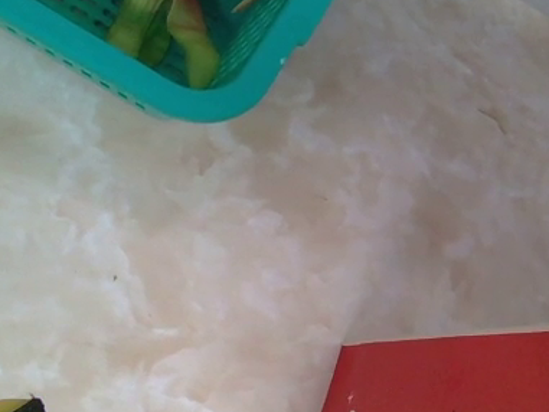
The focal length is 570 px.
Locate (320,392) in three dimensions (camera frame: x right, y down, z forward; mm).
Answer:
(27, 107, 322)

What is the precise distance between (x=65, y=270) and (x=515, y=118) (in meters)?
0.32

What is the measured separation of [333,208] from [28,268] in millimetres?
174

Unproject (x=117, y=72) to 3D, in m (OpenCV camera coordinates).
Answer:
(-0.061, -0.052, 0.230)

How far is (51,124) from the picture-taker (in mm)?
322

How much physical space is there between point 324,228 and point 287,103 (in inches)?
3.29

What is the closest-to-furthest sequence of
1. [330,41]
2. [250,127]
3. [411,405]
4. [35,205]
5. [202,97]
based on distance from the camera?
[411,405] < [202,97] < [35,205] < [250,127] < [330,41]

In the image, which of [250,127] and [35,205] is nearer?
[35,205]

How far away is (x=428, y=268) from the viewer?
1.184 ft

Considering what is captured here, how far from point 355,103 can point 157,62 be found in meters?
0.13

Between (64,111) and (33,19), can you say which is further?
(64,111)

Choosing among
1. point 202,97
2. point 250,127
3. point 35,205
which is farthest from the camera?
point 250,127

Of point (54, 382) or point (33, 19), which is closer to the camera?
point (33, 19)

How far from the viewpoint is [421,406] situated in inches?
8.13

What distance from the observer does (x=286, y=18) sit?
0.26m

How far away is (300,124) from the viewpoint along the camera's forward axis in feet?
1.19

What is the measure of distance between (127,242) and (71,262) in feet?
0.10

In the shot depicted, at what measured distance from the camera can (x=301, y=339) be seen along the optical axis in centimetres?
32.7

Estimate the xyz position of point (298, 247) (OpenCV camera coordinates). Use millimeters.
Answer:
(15, 25, 341)

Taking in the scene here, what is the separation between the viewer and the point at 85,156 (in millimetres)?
322

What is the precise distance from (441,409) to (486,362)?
0.03 m

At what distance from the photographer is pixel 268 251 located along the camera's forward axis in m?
0.34

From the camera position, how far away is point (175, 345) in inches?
12.15
